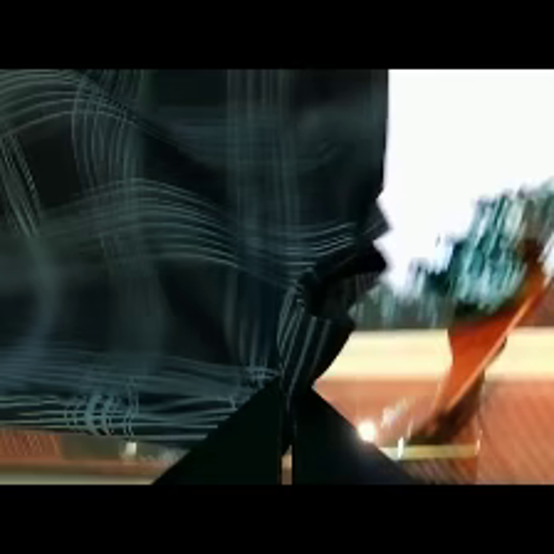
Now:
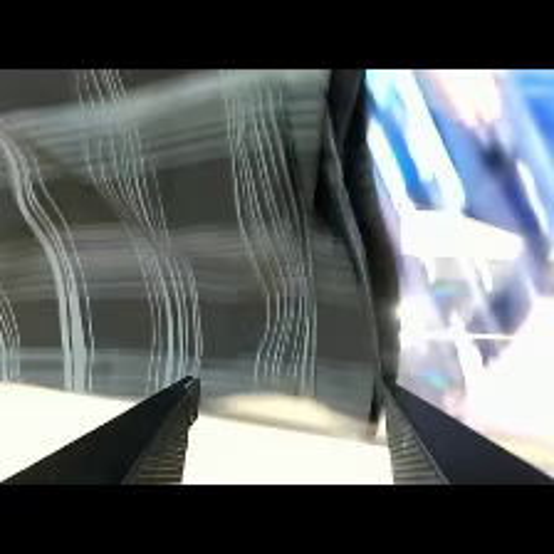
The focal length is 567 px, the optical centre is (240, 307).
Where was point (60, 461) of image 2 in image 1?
on the gripper
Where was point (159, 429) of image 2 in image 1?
on the gripper
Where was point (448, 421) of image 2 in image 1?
on the gripper
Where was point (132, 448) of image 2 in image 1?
on the gripper
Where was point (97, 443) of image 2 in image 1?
on the gripper
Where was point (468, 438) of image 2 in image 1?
on the gripper
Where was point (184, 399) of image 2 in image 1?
on the gripper
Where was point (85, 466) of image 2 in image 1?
on the gripper
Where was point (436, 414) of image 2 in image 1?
on the gripper
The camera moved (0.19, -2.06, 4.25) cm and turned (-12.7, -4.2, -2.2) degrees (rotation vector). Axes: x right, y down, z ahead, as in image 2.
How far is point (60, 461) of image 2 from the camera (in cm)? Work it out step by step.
In image 1: it moves with the camera, so can't triangulate
Depth by eye ≈ 11.1 cm
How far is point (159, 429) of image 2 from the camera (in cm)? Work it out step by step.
In image 1: it moves with the camera, so can't triangulate
Depth by eye ≈ 13.1 cm
